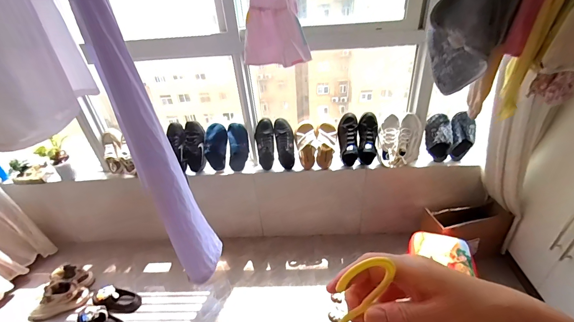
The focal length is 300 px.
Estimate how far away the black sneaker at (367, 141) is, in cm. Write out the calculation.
Edge pixels: (367, 112), (367, 165)
Real span across the view ≈ 27.2 cm
Apparent span = 165 − 112 = 53 px
Distance = focal length × real span / apparent span = 300 × 27.2 / 53 = 154.0 cm
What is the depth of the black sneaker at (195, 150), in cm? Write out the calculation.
Edge pixels: (193, 121), (195, 172)
Real span across the view ≈ 27.2 cm
Apparent span = √((195 − 193)² + (172 − 121)²) = 51 px
Distance = focal length × real span / apparent span = 300 × 27.2 / 51 = 160.0 cm
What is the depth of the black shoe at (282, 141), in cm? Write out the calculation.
Edge pixels: (280, 118), (290, 169)
Real span across the view ≈ 27.4 cm
Apparent span = √((290 − 280)² + (169 − 118)²) = 52 px
Distance = focal length × real span / apparent span = 300 × 27.4 / 52 = 158.1 cm
